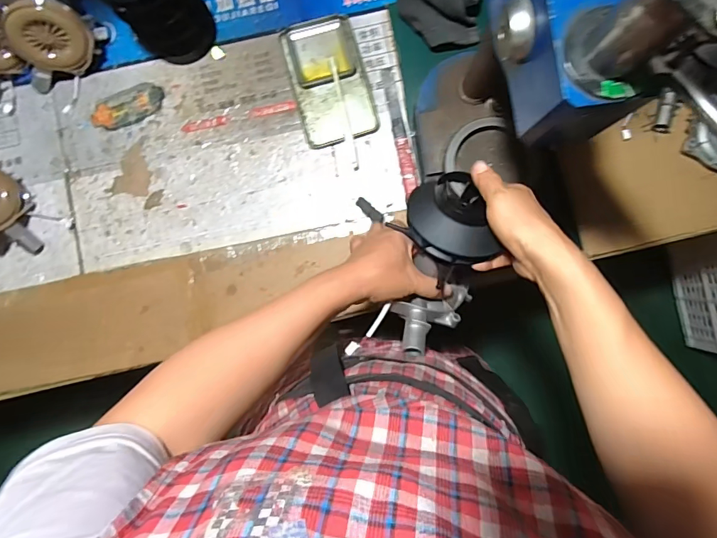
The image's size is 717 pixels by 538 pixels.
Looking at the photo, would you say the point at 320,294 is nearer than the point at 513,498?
No

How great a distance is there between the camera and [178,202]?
690mm

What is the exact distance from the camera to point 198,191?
0.685 meters

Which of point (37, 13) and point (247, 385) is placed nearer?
point (247, 385)

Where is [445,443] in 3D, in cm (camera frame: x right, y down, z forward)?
(5.3, 10.3, 26.1)

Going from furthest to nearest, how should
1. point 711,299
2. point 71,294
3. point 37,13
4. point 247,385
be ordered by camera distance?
point 711,299, point 71,294, point 37,13, point 247,385

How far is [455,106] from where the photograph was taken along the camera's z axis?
0.596m

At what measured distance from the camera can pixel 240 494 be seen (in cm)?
20.5

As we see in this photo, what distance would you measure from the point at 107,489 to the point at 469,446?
21.4 cm

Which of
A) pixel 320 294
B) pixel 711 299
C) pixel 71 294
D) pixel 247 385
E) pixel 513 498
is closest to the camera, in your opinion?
pixel 513 498

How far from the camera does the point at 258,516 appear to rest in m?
0.192

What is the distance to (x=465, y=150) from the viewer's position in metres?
0.593

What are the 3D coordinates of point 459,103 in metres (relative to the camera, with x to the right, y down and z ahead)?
(0.147, -0.241, 0.595)

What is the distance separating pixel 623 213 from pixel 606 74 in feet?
1.452

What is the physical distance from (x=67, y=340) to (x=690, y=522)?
827 mm

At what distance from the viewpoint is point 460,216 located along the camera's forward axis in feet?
1.326

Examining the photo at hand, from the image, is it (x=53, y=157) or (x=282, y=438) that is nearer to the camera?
(x=282, y=438)

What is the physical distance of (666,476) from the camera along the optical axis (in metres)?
0.293

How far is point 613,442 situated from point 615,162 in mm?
472

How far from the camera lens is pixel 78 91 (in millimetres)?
713

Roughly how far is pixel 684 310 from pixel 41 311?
1.553 m

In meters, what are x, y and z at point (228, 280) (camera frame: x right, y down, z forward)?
(-0.202, 0.016, 0.675)

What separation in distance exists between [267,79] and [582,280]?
0.563 metres
